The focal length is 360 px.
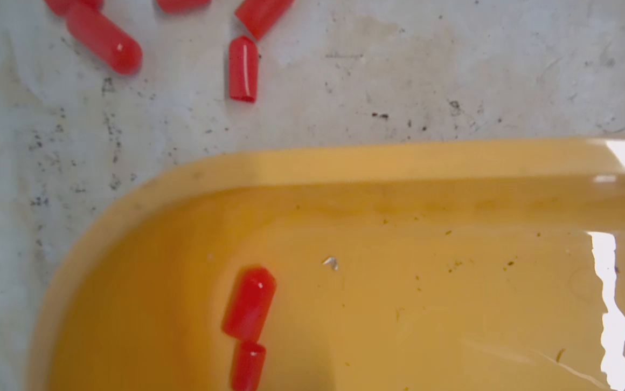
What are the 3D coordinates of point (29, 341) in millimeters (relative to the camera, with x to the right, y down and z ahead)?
(-107, 53, 140)

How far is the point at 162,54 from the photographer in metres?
0.129

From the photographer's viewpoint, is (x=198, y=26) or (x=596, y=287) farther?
(x=198, y=26)

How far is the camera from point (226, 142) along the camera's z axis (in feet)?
0.414

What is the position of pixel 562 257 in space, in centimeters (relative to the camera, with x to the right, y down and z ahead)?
(7.8, 1.8, 10.6)

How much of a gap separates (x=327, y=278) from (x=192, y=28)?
89 millimetres

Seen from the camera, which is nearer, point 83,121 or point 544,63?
point 544,63

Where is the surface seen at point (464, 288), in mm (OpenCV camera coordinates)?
(49, 28, 111)

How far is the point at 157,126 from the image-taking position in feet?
0.427

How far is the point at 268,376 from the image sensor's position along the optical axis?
0.121 meters

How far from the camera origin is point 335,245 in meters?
0.117

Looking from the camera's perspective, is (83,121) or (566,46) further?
(83,121)

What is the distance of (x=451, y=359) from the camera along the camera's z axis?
111mm

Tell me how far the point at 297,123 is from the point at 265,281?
0.163 ft

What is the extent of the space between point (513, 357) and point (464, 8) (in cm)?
10.3

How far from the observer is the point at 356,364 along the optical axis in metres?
0.116

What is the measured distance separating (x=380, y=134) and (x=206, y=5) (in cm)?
6.9

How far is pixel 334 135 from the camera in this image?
0.394 ft

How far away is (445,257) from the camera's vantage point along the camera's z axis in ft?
0.367

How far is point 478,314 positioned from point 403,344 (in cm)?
2.6

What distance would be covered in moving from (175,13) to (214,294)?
0.088 meters
